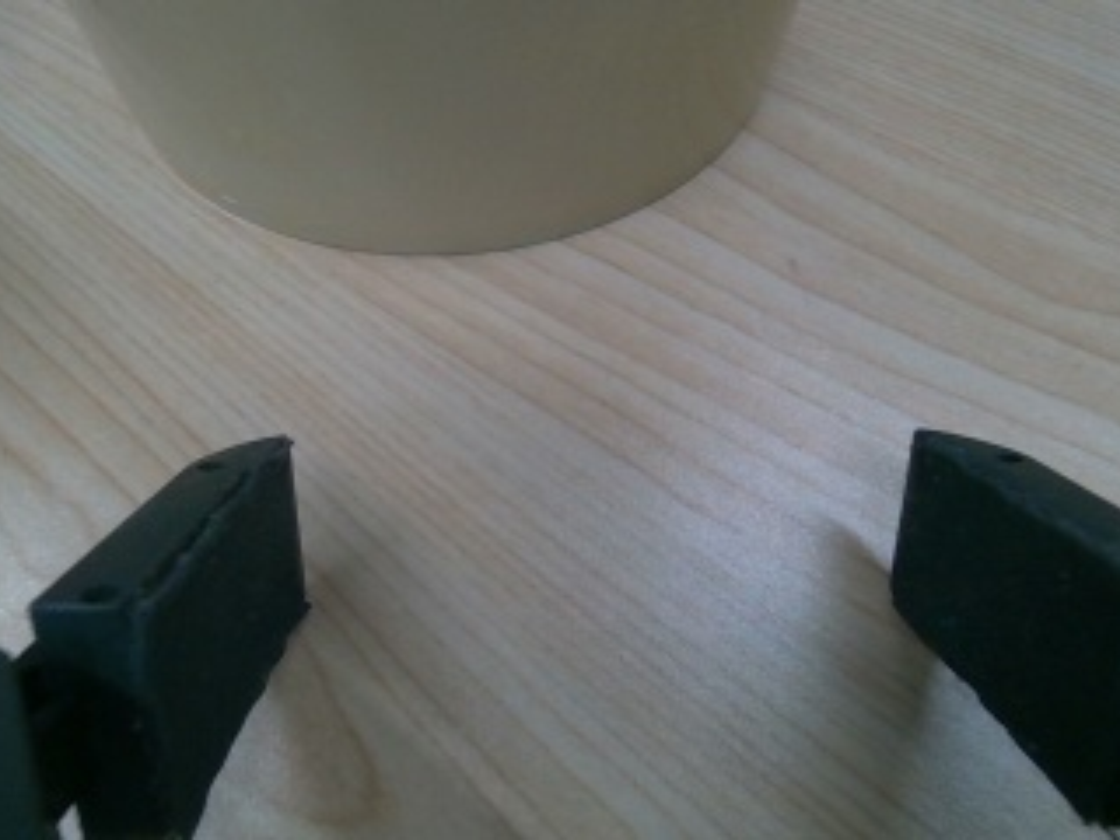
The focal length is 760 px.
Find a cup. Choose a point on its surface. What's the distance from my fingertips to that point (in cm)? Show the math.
Where the fingertips would meet: at (594, 464), depth ≈ 11.2 cm
Cup: at (404, 127), depth ≈ 10.8 cm
Ahead = object depth - fingertip depth = 10.8 - 11.2 = -0.4 cm
Right of the fingertips ≈ -2.7 cm
Down from the fingertips ≈ -4.8 cm
Distance = sqrt(ahead^2 + right^2 + down^2) = sqrt((-0.4)^2 + (-2.7)^2 + (-4.8)^2) = 5.5 cm
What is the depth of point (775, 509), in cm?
10.9
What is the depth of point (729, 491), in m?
0.110
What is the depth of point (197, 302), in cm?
12.6
